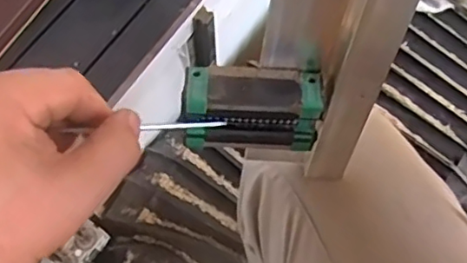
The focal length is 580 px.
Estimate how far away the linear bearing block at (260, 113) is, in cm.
32.3
